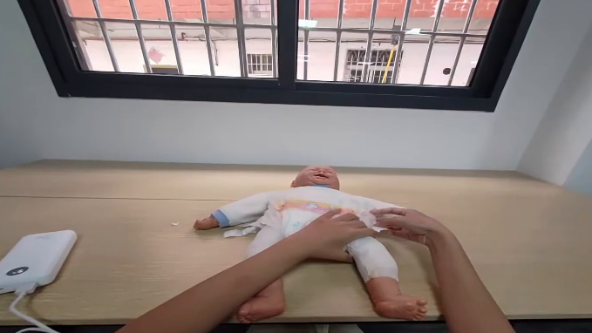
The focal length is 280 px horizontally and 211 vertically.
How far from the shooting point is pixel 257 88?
0.984 metres

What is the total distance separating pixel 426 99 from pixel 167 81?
2.998ft

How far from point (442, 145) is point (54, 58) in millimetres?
1415

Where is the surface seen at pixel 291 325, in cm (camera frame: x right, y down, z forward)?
(-0.7, 36.8, 43.0)

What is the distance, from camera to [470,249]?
3.288ft

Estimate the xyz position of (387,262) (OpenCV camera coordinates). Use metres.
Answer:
(0.129, 0.179, 0.357)

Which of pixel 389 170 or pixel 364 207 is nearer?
pixel 364 207

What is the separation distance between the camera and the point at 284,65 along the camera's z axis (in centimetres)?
93.3

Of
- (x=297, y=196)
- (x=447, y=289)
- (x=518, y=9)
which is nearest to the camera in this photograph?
(x=447, y=289)

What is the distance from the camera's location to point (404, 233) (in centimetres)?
45.5

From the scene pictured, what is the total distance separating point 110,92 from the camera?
98.5cm

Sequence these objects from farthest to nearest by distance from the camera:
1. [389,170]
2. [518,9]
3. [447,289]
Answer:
1. [389,170]
2. [518,9]
3. [447,289]

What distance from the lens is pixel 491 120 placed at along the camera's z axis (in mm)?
1095

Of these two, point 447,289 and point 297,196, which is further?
point 297,196

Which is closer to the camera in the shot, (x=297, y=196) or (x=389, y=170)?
(x=297, y=196)

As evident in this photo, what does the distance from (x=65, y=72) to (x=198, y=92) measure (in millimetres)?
369

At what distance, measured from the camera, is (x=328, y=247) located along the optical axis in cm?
36.7

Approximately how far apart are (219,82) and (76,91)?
0.440 m

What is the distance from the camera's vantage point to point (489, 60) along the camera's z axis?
3.082 feet

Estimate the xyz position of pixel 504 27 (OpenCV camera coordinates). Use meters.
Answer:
(0.648, -0.557, 0.899)

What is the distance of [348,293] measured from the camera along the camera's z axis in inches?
13.81

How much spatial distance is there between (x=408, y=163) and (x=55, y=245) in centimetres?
128.9

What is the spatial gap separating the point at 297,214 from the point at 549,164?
40.59 inches
